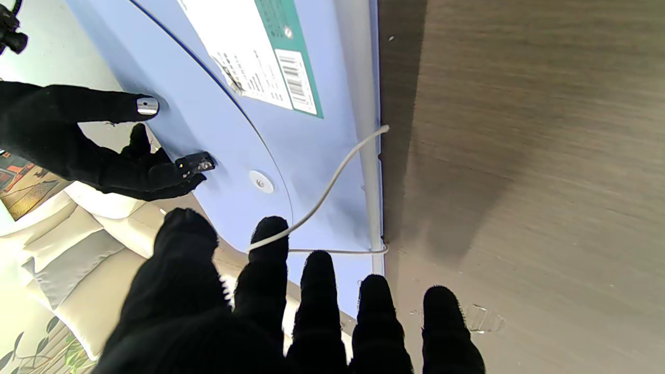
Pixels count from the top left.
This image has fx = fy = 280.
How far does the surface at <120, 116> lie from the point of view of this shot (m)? Close to 0.222 meters.
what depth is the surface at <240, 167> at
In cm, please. About 25.1 centimeters.
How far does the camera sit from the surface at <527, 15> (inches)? It's about 3.5 inches away.
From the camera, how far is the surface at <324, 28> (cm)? Estimated at 11.6 centimeters.
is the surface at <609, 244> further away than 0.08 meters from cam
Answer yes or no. yes
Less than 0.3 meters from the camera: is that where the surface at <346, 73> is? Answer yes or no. yes
